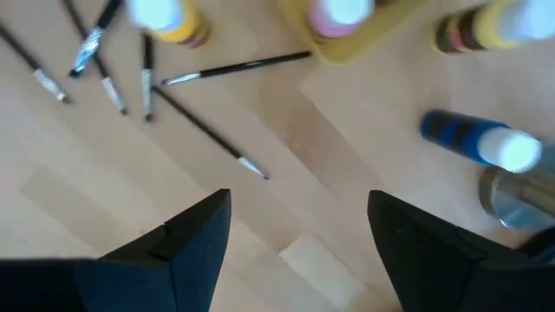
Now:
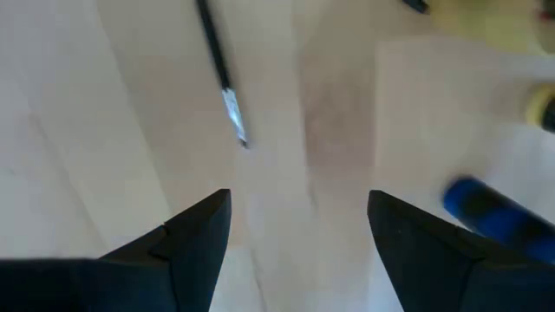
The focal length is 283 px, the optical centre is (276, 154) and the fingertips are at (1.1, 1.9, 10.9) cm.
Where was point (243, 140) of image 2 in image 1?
[264, 177]
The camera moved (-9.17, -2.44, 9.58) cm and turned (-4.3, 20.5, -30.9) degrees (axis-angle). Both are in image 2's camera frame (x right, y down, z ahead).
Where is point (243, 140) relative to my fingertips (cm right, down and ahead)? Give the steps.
Same point in image 1: (264, 177)
Lens distortion: small
Without the rotation = (264, 177) rotated by (4.3, -20.5, 30.9) degrees = (156, 119)
Parallax in x = 156 - 243 = -87 px
Pixels from centre = 156 - 276 = -120 px
Depth = (focal length * move right - pixels from centre * move ahead) / parallax = (283 * (-9.17) - (-120) * 9.58) / (-87) = (-2595.11 - (-1149.6)) / (-87) = -1445.51 / (-87) = 16.6 cm
Right of the camera = (x - centre x) * depth / focal length = (243 - 276) * 16.6 / 283 = -1.9 cm
Down from the camera = (y - centre y) * depth / focal length = (140 - 154) * 16.6 / 283 = -0.8 cm
From the fingertips = (right, down, depth) - fingertips = (-1.9, -0.8, 16.6) - (1.1, 1.9, 10.9) = (-3.0, -2.7, 5.7) cm
Between the fingers? no
